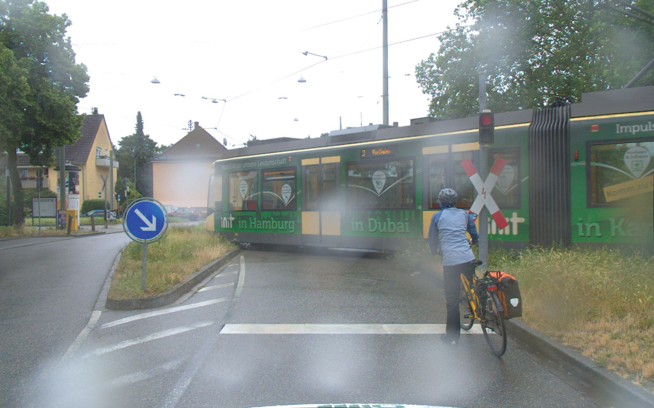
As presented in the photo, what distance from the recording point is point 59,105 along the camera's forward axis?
89.5ft

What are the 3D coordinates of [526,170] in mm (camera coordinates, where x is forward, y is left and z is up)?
(11660, -4111, 604)

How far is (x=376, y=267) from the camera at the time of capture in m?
12.5

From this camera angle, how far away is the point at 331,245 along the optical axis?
15.4m

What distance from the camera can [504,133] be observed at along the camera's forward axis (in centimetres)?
1190

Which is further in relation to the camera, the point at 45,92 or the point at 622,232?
the point at 45,92

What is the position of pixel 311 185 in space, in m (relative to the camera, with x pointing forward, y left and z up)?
(16.73, 0.64, 0.45)

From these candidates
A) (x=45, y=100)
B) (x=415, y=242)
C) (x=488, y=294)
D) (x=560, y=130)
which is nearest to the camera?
(x=488, y=294)

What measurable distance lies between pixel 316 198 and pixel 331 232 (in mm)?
1072

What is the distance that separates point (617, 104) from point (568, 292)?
557 centimetres

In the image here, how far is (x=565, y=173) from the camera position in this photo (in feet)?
36.3

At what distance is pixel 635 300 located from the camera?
6.48 meters

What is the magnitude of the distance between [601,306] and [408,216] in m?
7.09

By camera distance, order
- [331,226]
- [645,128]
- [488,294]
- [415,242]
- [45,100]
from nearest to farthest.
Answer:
[488,294] < [645,128] < [415,242] < [331,226] < [45,100]

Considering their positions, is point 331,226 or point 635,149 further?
point 331,226

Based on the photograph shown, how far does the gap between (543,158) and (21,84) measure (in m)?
21.0

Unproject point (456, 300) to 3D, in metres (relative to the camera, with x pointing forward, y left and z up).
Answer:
(5.96, -1.35, -1.03)

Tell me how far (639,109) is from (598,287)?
534cm

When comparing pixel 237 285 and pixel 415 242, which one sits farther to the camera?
pixel 415 242

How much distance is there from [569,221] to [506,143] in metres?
2.03

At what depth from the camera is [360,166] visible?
1774cm

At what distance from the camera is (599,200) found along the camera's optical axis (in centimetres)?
1075

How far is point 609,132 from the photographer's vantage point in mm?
10708
